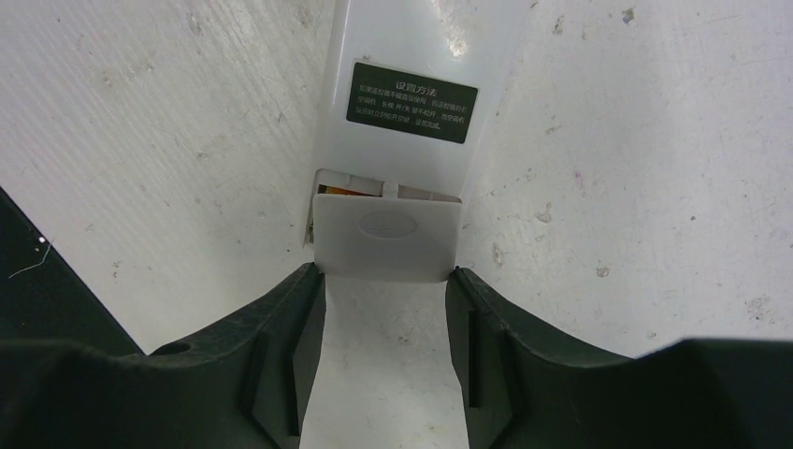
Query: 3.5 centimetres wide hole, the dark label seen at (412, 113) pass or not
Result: Yes.
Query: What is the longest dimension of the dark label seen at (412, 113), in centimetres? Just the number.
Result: 3.7
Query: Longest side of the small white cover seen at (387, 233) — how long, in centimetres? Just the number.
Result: 4.8
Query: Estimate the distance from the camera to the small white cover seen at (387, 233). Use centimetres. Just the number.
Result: 13.6
